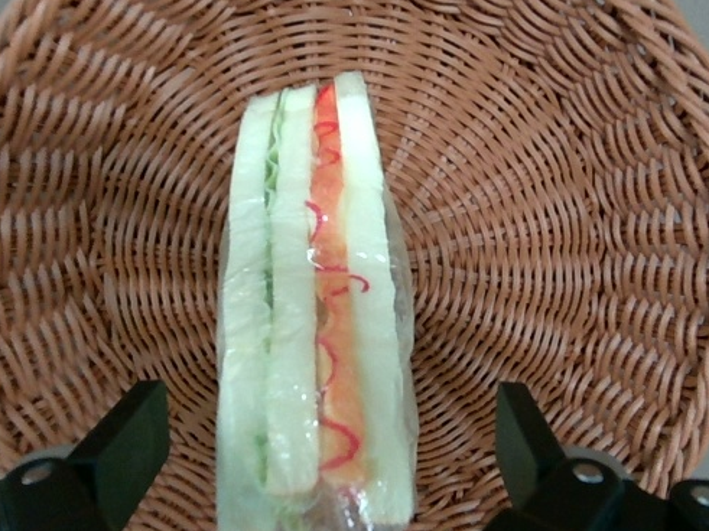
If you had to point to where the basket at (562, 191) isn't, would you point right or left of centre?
Left

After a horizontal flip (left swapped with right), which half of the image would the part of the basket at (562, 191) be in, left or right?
Left

